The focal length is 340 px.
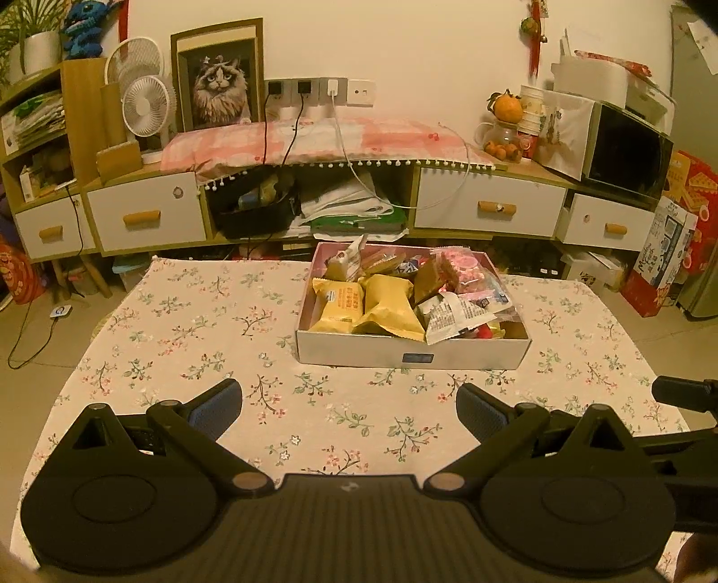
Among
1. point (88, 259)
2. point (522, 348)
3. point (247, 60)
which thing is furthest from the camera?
point (88, 259)

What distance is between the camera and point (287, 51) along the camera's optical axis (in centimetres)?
78.2

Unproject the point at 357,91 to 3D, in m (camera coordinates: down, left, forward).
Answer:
(-0.669, -0.028, 0.882)

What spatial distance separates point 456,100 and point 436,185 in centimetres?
39.6

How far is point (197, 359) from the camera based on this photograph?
1.140ft

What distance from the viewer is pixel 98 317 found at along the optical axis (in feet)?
2.88

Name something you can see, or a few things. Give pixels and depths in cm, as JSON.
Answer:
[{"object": "yellow packets", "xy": [368, 305], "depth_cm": 35.8}, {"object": "floral tablecloth", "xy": [179, 323], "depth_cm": 39.5}, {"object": "white box", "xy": [413, 354], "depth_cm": 33.8}]

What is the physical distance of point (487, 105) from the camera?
904mm

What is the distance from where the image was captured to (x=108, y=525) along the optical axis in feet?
0.12

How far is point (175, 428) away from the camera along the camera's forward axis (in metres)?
0.08

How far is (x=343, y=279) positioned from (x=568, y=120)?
0.92 meters

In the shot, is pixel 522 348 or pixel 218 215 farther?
pixel 218 215

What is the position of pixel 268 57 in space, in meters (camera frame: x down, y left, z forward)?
(-0.758, 0.245, 0.784)

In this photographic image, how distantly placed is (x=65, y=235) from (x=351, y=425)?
1056 mm

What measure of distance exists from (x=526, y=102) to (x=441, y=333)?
3.241ft

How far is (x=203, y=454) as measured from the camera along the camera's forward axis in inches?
2.63

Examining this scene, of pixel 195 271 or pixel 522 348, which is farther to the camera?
pixel 195 271

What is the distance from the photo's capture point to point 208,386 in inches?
12.61
